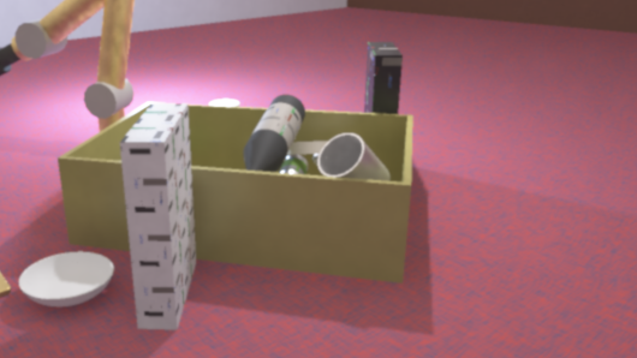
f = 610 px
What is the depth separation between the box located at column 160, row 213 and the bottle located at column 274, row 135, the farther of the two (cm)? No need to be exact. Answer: The gap is 32 centimetres.
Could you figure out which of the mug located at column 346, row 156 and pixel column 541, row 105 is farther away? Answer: That would be pixel column 541, row 105.
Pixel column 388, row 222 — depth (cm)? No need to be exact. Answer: About 97 centimetres from the camera.
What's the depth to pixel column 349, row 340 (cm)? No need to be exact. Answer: Its depth is about 85 centimetres.
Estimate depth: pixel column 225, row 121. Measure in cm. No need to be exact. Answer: Maybe 136 centimetres.
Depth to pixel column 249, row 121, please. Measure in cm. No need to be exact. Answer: I'd say 135 centimetres.
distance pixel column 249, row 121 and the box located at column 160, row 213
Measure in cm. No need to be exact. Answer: I get 60 centimetres.
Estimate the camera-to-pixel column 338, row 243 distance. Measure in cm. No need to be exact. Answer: Around 99 centimetres.
